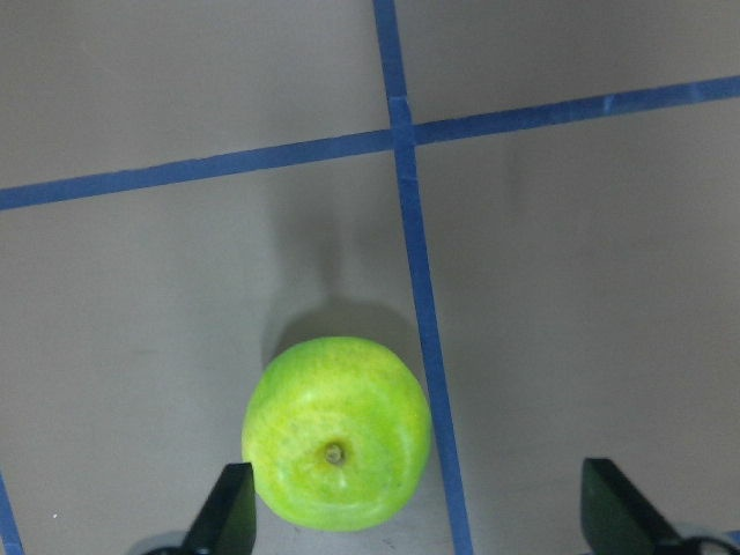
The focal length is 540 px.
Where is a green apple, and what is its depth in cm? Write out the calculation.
Position in the image: (338, 430)
Opposite edges: (243, 433), (429, 433)
Span in pixels = 429 - 243 = 186 px
True span ~ 7.7 cm
Depth = focal length * true span / span in pixels = 540 * 7.7 / 186 = 22.4 cm
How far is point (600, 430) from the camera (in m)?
0.281
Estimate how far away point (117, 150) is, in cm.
25.4
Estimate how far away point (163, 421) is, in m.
0.278
